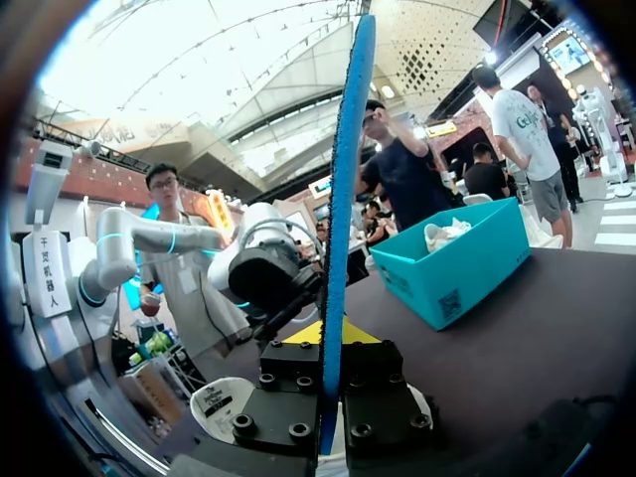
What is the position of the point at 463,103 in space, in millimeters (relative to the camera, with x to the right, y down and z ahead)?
(3969, -4264, 4330)

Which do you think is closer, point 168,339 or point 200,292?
point 200,292

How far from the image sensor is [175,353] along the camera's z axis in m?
1.375

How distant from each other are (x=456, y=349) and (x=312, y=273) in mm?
247

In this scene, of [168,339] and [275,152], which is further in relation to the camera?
[275,152]

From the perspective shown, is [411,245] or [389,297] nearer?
[389,297]

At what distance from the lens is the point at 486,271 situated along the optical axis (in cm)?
31.1

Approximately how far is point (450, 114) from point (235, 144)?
21.760ft

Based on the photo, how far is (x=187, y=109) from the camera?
3.247m

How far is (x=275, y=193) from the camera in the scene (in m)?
6.873

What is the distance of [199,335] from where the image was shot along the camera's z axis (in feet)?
2.554

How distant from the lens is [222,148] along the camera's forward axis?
16.332 feet

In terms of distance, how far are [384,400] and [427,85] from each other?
7005mm

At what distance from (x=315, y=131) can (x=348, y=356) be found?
279.06 inches

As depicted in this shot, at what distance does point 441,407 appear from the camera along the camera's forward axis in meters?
0.165

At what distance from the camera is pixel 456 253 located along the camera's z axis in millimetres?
306

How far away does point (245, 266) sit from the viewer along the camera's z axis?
0.233m

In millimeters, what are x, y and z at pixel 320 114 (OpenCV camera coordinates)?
(-381, -4097, 5702)

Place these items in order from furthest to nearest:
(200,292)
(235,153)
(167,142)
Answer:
(235,153), (167,142), (200,292)

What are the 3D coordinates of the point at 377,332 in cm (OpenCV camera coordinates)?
(9.9, 19.5, 42.8)

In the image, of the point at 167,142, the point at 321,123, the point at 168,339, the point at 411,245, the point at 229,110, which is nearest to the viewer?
the point at 411,245

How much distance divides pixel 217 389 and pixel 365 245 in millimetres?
2660

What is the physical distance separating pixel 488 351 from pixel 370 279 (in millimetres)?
641
